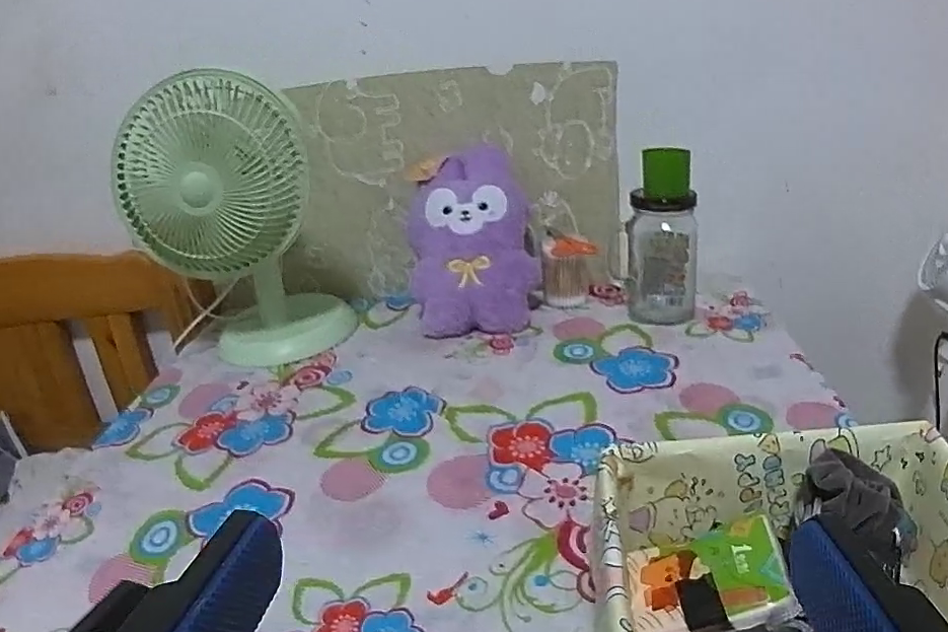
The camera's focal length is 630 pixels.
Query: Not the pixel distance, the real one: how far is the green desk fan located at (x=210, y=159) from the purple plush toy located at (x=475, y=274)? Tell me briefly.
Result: About 295 mm apart.
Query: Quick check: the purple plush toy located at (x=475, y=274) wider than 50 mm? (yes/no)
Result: Yes
